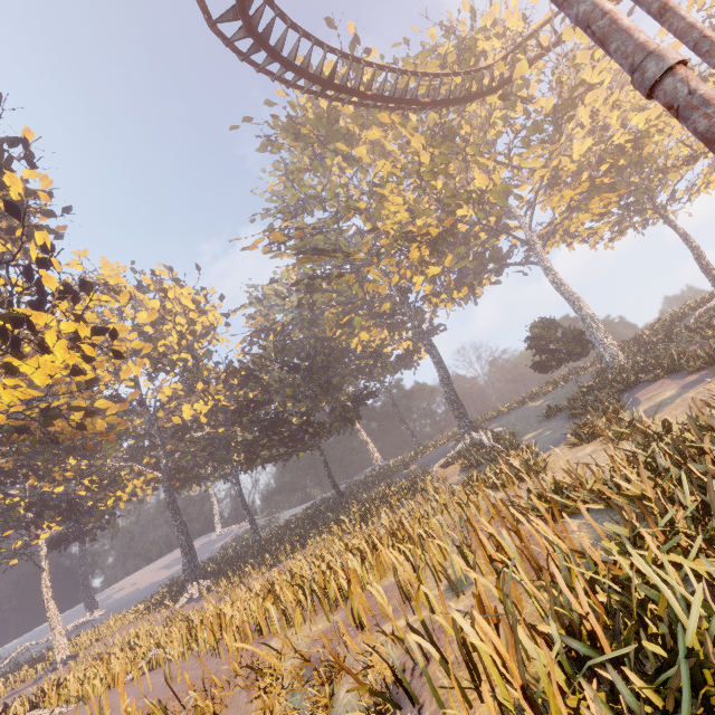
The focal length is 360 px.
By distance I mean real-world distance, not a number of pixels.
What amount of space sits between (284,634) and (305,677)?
1.67 m

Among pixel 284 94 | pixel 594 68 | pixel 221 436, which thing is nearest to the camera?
pixel 594 68

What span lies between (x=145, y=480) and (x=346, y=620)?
1690 inches

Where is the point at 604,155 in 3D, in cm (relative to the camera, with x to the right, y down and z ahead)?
(1815, -1479, 2622)

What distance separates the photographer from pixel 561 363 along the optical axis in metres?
27.3

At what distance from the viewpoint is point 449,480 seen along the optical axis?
2473 centimetres

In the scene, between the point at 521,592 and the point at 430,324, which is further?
the point at 430,324

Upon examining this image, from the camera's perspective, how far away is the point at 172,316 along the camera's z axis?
41.0 metres

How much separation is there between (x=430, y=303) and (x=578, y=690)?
36624mm

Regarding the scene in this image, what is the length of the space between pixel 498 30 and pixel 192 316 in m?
38.7

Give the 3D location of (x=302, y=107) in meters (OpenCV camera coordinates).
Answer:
(-5.03, -22.70, 32.50)

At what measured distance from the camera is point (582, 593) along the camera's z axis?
3.48 meters

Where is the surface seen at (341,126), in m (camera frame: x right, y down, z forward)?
(-1.68, -23.98, 37.16)

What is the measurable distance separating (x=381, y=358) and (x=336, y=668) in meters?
38.4

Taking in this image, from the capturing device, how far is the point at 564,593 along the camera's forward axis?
4074 millimetres

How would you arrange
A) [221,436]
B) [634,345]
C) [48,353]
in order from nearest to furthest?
[48,353] < [634,345] < [221,436]

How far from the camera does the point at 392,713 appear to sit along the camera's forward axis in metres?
4.79

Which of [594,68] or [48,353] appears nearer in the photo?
[48,353]

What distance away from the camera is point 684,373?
17219 mm

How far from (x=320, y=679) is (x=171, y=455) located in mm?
42239

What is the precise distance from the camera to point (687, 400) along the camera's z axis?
13.7m

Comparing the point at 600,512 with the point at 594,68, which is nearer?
the point at 600,512

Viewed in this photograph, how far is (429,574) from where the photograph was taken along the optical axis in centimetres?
877
